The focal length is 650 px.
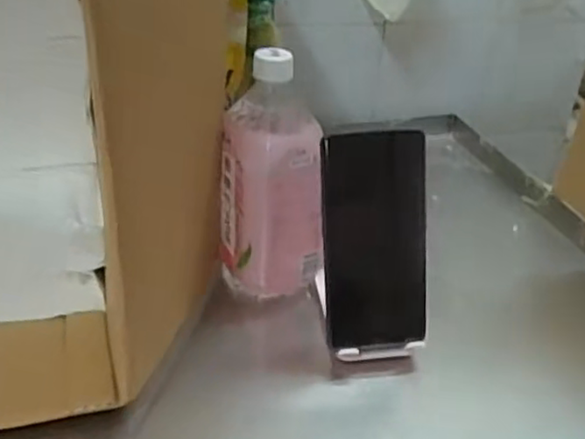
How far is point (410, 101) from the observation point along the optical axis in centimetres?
81.6

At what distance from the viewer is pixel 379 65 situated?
0.789 m

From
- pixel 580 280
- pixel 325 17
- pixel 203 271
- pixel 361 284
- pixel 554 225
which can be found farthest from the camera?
pixel 325 17

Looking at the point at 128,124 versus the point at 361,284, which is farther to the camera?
the point at 361,284

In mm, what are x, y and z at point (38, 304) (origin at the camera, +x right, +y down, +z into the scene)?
(-314, 105, 799)

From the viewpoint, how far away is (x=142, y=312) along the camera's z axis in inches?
16.47

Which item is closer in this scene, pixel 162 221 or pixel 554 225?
pixel 162 221

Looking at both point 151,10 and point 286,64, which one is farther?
point 286,64

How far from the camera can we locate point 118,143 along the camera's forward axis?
34.5cm

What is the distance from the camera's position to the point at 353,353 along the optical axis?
485 millimetres

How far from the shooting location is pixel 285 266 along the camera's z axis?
0.548 m

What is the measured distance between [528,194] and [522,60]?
0.755 feet

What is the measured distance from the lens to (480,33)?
0.804 meters

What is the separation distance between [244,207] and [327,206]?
3.03 inches

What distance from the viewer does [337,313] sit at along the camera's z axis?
482 mm

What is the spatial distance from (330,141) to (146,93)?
147 mm

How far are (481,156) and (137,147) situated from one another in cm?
53.5

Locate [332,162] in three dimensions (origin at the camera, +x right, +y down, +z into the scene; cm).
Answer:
(2.8, -4.1, 46.3)

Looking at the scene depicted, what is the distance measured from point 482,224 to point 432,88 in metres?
0.218

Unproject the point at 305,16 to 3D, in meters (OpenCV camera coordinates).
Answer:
(0.014, -0.229, 0.738)

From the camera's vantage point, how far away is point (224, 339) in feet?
1.940

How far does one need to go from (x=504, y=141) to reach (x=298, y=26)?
0.328 metres

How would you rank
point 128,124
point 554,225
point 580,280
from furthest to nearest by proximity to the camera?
1. point 554,225
2. point 580,280
3. point 128,124
